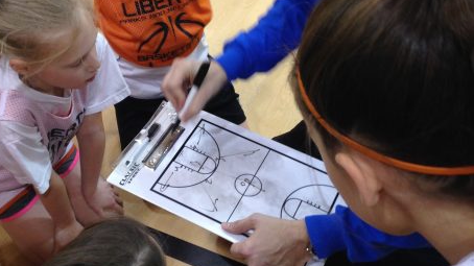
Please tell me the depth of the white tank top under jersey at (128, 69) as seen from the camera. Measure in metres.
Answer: It's about 1.970m away.
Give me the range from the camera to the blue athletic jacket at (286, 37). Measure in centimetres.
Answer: Approximately 169.3cm.
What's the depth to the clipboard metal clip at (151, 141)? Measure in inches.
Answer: The camera is 66.6in from the clipboard metal clip at (151, 141).
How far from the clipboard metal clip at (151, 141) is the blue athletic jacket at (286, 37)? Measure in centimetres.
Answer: roughly 33.1cm
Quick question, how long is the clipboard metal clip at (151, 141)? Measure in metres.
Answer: I make the clipboard metal clip at (151, 141) about 0.154m.
